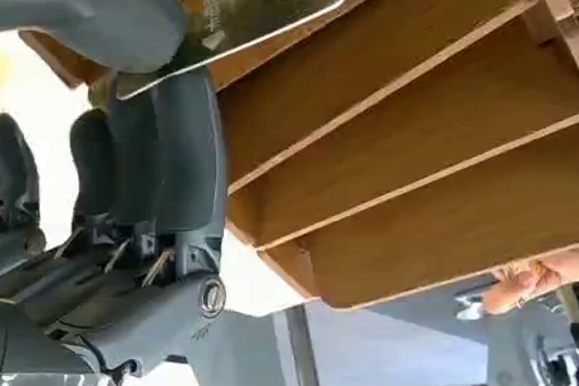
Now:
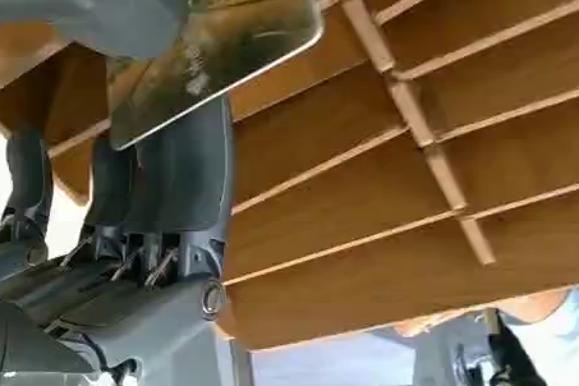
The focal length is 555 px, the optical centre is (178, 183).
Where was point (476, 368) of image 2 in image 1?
[559, 361]
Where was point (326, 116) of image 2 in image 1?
[427, 7]
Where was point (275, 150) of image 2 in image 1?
[365, 56]
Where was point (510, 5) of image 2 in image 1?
out of view
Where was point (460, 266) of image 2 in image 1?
out of view
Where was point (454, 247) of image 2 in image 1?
out of view
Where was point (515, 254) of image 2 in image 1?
out of view
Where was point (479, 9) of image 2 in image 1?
out of view
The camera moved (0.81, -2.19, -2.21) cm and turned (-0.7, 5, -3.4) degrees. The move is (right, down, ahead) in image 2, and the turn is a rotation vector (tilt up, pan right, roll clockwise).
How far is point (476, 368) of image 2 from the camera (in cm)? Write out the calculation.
Match in image 1: (559, 361)
Lens distortion: small
With the camera's turn undone = (559, 361) rotated by (0.7, -5, 3.4) degrees = (480, 364)
Disparity in x = 480 - 476 = 4 px, too small to triangulate
Depth by eye: about 192.6 cm
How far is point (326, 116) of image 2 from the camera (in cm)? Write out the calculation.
Match in image 1: (427, 7)
Lens distortion: small
With the camera's turn undone = (427, 7) rotated by (0.7, -5, 3.4) degrees = (381, 19)
Disparity in y = 19 - 116 = -97 px
Pixels from centre = 19 - 183 = -164 px
Depth = (focal length * move down - pixels from centre * move ahead) / disparity = (555 * (-2.19) - (-164) * (-2.21)) / (-97) = (-1215.45 - 362.44) / (-97) = -1577.89 / (-97) = 16.3 cm
